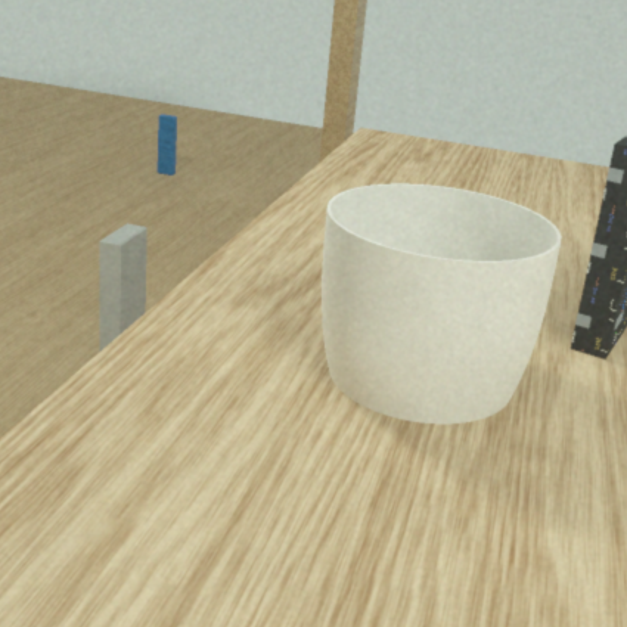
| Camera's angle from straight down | 65 degrees |
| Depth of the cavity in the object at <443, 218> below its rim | 15.1 cm |
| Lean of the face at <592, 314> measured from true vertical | 0 degrees |
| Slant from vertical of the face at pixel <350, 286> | 2 degrees |
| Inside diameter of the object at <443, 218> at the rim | 19.8 cm |
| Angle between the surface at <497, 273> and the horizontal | 90 degrees |
